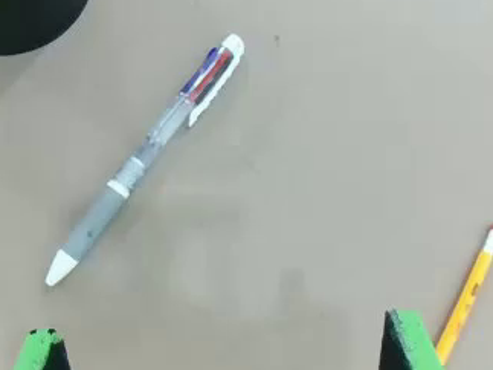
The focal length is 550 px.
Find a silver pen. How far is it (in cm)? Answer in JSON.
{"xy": [200, 90], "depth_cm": 24.8}
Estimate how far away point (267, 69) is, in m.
0.26
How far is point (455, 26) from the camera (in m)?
0.28
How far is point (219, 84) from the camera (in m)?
0.25
